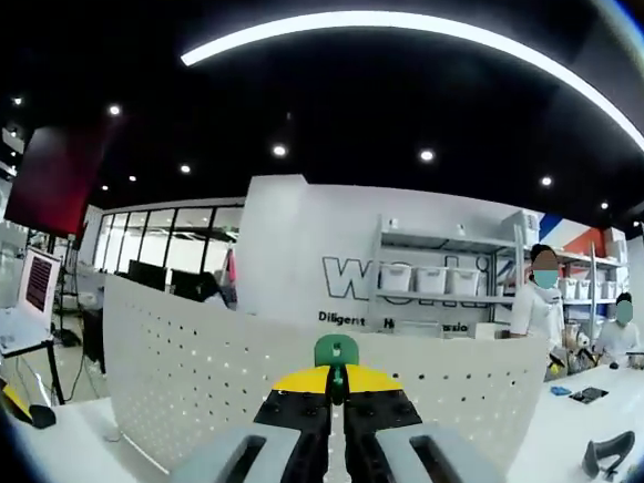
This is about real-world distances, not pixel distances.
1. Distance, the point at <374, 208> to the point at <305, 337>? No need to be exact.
2.7 metres
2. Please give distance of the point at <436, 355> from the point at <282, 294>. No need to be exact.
2.5 metres
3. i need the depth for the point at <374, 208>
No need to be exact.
2.8 metres
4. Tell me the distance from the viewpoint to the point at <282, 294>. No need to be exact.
2.5 metres
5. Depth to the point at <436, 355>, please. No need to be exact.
0.2 metres
